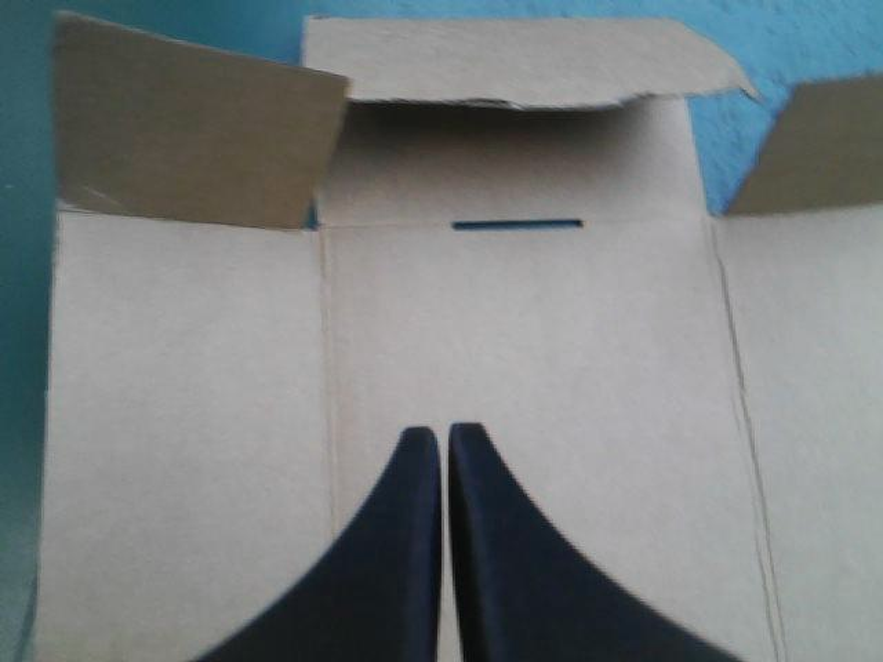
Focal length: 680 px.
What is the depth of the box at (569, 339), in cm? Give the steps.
Real size: about 35.8 cm
Endpoints: (53, 339), (872, 339)
Size in pixels = 872 - 53 = 819 px
Distance from the camera = focal length * real size / size in pixels = 680 * 35.8 / 819 = 29.7 cm
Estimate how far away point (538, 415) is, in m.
0.296
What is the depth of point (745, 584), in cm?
28.6
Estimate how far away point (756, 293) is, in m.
0.317
